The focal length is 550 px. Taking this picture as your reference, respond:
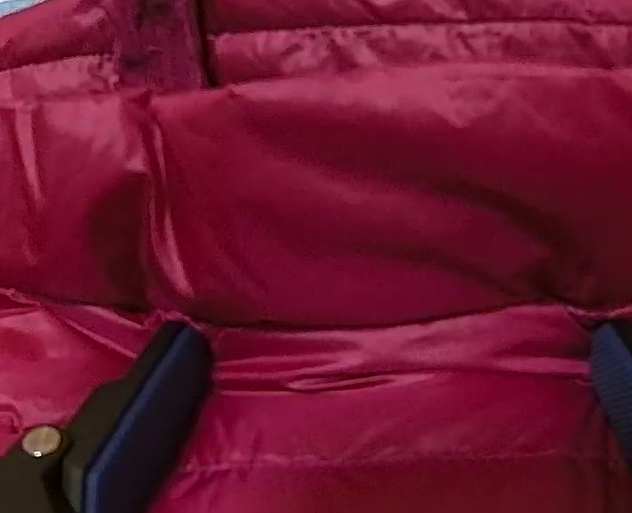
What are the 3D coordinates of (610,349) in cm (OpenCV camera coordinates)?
(5.3, 1.9, 9.0)

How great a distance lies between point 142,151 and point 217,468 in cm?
6.0

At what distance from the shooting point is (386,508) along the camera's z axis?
8.1 cm

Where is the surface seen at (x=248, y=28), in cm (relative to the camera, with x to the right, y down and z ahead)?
(-1.5, -4.7, 10.7)

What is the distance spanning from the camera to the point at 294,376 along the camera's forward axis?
10.5 centimetres

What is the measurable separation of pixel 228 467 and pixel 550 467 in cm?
5.4

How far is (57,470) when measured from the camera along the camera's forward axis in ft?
0.234

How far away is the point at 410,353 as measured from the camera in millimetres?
102

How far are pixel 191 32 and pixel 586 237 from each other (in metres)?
0.089

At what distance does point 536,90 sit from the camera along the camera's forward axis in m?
0.084

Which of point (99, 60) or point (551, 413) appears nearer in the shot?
point (551, 413)

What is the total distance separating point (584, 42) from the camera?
0.310ft

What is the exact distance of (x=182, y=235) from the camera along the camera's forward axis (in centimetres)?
10.5

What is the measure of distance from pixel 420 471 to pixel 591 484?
0.094ft

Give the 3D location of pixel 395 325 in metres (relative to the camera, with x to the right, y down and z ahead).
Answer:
(0.015, 0.014, 0.106)

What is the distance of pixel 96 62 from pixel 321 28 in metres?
0.053

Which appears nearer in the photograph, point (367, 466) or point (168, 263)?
point (367, 466)

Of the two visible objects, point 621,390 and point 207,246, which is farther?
point 207,246

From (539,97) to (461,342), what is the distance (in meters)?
0.048

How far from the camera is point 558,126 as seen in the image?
0.085 m

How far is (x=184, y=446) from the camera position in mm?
95
